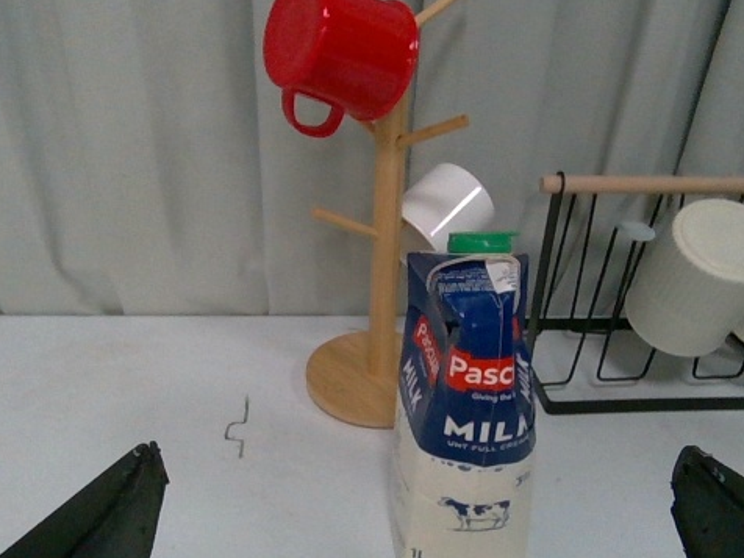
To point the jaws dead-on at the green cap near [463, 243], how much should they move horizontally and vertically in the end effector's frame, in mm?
The in-plane displacement from the gripper axis to the green cap near [463, 243] amounts to 45 millimetres right and 48 millimetres down.
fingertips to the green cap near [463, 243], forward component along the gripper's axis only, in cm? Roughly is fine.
20 centimetres or so.
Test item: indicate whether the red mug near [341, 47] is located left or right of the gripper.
I'd say left.
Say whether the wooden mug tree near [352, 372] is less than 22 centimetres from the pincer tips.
Nope
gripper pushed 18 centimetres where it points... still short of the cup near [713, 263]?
Yep
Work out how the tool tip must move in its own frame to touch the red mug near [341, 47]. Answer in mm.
In the end effector's own frame, reaching the red mug near [341, 47] takes a move of 13 millimetres left, 27 millimetres up and 294 millimetres forward.
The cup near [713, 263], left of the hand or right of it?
Hmm, right.
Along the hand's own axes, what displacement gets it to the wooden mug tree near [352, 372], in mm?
Move the gripper 7 millimetres left, 235 millimetres down and 358 millimetres forward.
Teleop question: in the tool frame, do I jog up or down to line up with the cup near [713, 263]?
For pointing at the cup near [713, 263], the required vertical shift in the end effector's frame is down.
